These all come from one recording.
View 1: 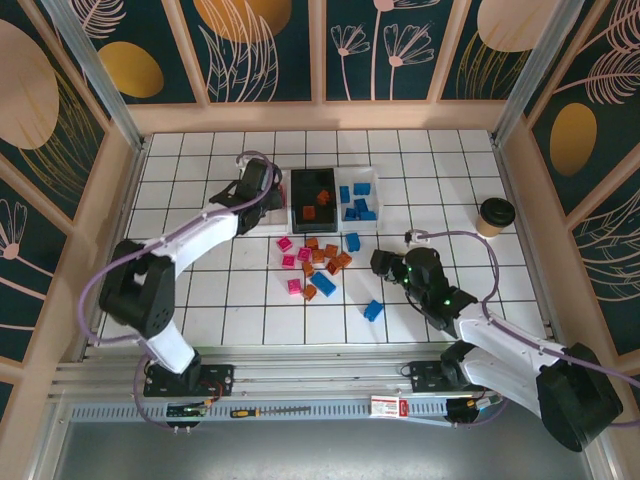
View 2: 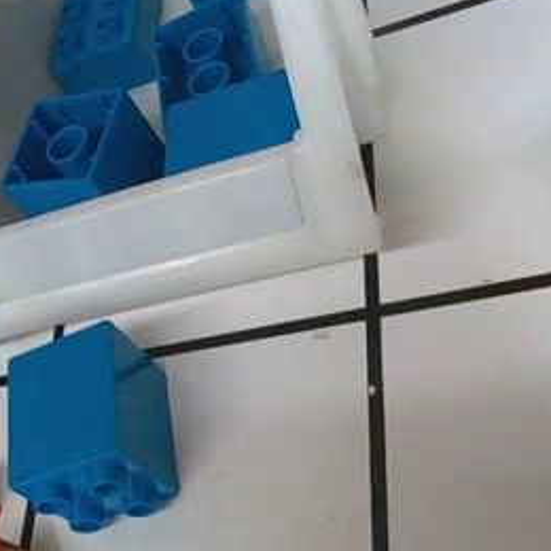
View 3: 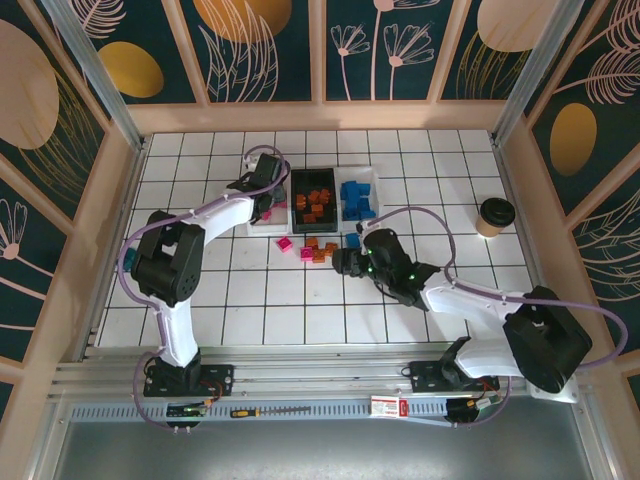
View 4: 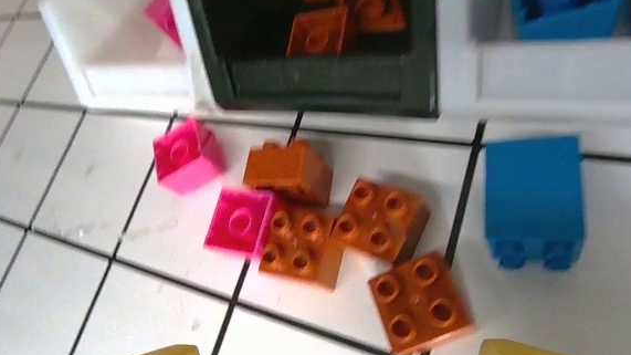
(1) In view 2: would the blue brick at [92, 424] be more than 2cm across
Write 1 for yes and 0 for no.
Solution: 1
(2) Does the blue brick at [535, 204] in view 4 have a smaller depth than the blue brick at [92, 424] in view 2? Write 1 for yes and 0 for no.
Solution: 1
